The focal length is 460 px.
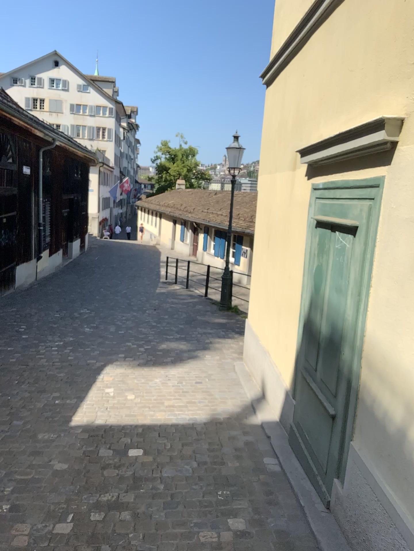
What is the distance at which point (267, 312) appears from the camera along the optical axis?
4680 millimetres

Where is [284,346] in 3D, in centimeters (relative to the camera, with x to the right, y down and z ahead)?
(67, 63, 403)

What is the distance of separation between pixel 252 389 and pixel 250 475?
1.77m

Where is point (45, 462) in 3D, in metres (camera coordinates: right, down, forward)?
(-1.11, 1.29, 3.16)

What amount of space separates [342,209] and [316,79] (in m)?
1.33

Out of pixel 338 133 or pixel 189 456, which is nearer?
pixel 338 133

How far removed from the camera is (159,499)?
8.89ft

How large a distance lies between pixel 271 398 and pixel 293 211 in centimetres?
171

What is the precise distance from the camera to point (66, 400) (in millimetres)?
4359

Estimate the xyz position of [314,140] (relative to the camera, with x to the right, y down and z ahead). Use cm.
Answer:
(76, -95, 328)

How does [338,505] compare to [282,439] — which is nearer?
[338,505]

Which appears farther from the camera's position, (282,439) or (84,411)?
(84,411)

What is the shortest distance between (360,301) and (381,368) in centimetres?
38

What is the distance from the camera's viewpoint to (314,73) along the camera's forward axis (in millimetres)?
3541

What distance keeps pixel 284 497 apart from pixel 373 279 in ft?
4.85

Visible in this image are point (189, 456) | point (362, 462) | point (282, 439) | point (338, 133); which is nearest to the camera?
point (362, 462)

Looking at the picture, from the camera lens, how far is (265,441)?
3625 mm

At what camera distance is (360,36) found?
2.58 meters

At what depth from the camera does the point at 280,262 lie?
4.36 meters

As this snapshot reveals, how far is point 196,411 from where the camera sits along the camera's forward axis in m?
4.25

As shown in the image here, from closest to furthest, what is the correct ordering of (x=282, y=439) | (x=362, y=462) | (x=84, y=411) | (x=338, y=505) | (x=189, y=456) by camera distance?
(x=362, y=462)
(x=338, y=505)
(x=189, y=456)
(x=282, y=439)
(x=84, y=411)

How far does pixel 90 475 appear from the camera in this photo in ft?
9.78

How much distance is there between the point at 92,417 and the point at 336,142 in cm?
297
